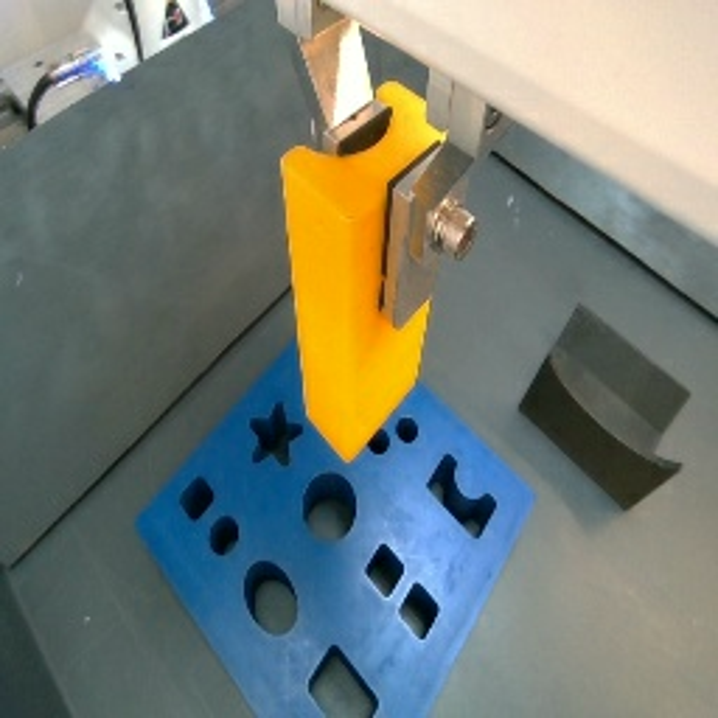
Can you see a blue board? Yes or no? Yes
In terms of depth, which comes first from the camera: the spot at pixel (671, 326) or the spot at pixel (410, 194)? The spot at pixel (410, 194).
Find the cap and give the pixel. I'd need a view that shows the cap, and this one doesn't.
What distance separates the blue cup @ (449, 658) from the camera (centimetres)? I can't see the blue cup here.
